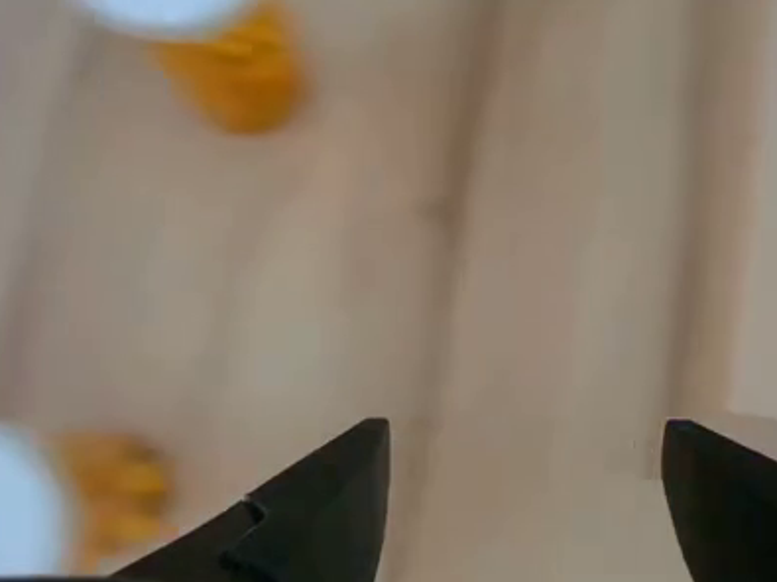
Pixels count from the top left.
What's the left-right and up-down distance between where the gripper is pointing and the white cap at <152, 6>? left 8.6 cm / up 7.6 cm
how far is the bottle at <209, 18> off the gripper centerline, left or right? left 7.3 cm
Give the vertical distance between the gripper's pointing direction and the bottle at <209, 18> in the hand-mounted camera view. up 7.3 cm
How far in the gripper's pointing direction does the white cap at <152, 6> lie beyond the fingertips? 6.8 cm
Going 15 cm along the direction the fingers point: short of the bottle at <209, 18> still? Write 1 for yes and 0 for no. 0
